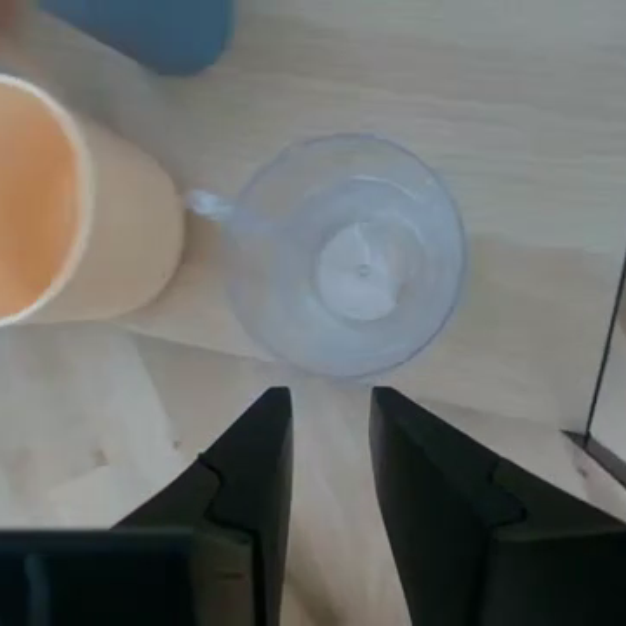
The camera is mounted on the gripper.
Prompt: Give me the side offset to the mug, measured from the fingertips.
Response: Left: 12.4 centimeters

Prompt: If the end effector travels 30 centimeters straight along where it's pointed, does it stop short of the mug? (yes/no)
Response: No

